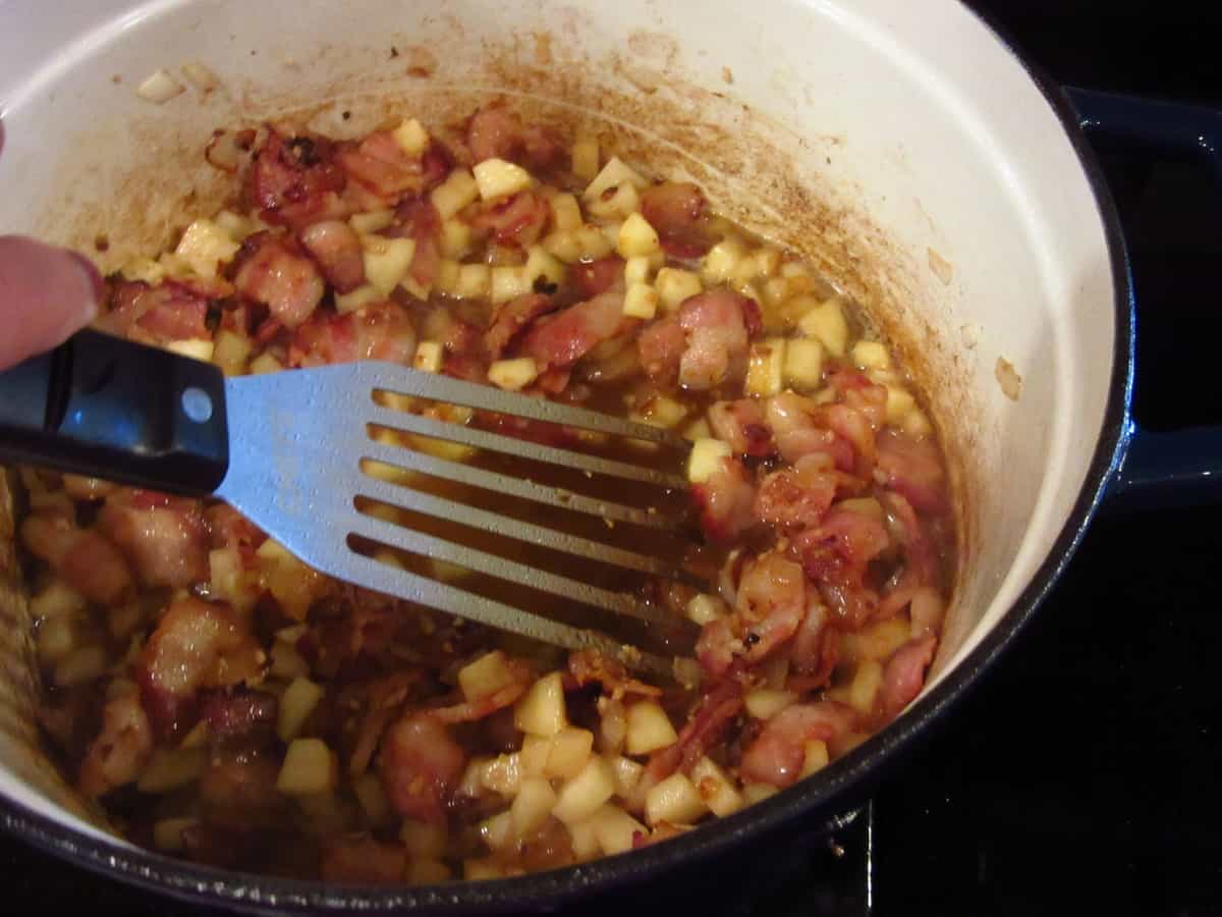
[request] Please report the distance between the lens and the cooked bacon piece located at [191, 659]. I need it in mm. Return JSON.
[reply] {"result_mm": 395}
[request] Let me know whether the point at [601, 289] is farther from the camera than 900 millimetres. Return JSON.
[reply] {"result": false}
[request] Along the viewing direction, how far away is the point at [142, 111], in mm? Return JSON.
[reply] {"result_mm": 438}
[request] Camera-to-point at [327, 684] range, in mm? Return JSON.
[reply] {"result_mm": 405}
[request] Is distance camera to the point at [893, 576] smaller than 300 millimetres? Return JSON.
[reply] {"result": false}
[request] Not the pixel distance, the real one: how far is the point at [893, 576] from the cooked bacon piece located at [191, 659], in mm? Return JSON.
[reply] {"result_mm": 177}
